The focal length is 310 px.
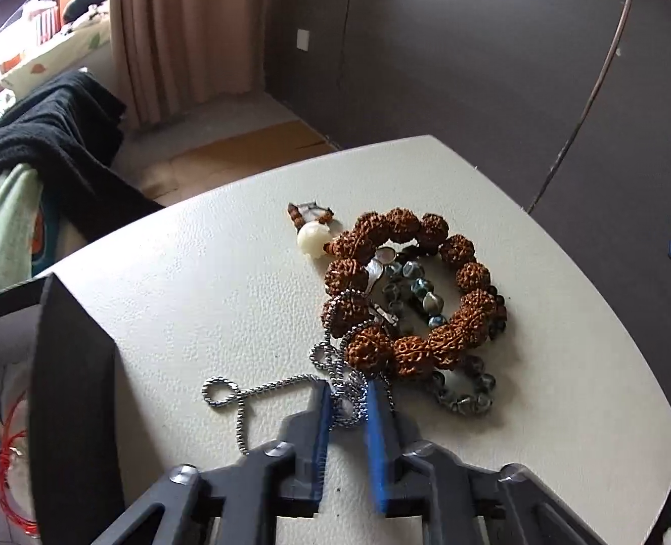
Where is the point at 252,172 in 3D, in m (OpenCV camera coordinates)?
(-0.269, -0.330, 0.958)

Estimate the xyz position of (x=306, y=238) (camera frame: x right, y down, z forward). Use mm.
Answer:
(-15, -18, 162)

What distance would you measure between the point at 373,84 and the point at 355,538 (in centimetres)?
94.4

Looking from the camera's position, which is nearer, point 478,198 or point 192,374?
point 192,374

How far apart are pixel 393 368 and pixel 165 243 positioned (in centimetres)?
14.9

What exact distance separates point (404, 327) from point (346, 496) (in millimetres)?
80

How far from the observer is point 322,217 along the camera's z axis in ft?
0.580

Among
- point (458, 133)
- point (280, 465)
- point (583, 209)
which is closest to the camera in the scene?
point (280, 465)

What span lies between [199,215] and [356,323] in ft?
0.421

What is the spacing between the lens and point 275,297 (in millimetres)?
153

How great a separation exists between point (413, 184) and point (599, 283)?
0.483m

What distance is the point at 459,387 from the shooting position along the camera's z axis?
0.419ft

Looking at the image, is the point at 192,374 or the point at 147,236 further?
the point at 147,236

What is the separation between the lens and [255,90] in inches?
53.46

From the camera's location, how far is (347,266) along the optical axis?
137 millimetres

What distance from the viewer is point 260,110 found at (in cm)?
126.2

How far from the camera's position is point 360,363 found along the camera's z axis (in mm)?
113

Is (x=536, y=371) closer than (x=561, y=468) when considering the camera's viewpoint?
No

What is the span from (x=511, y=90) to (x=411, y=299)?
0.557 m

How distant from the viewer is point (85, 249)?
0.164 metres

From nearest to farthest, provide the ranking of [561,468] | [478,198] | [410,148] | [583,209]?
[561,468] → [478,198] → [410,148] → [583,209]

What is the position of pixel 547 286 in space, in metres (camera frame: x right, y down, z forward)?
(0.138, 0.006, 0.169)

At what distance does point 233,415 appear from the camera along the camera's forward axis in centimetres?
11.6
